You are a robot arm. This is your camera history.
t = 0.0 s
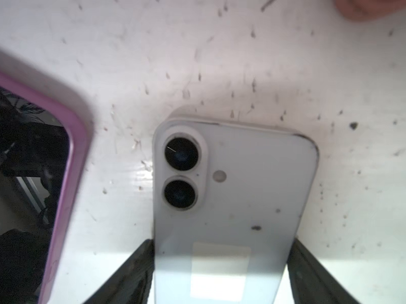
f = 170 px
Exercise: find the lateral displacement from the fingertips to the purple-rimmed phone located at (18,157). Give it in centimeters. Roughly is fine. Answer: left 9
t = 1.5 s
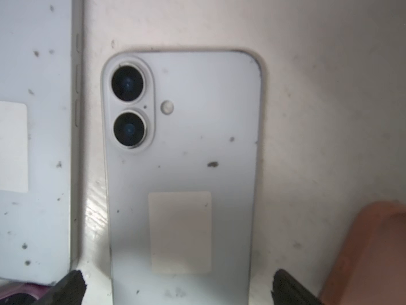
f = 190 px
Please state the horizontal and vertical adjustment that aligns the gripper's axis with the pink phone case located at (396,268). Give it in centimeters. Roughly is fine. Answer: right 11, up 0
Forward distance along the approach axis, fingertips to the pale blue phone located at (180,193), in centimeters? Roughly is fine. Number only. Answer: 2
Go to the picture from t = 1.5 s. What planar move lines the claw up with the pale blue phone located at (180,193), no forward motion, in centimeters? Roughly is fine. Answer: right 0, up 3
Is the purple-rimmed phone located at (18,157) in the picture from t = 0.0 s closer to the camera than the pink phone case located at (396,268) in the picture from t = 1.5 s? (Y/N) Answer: Y.
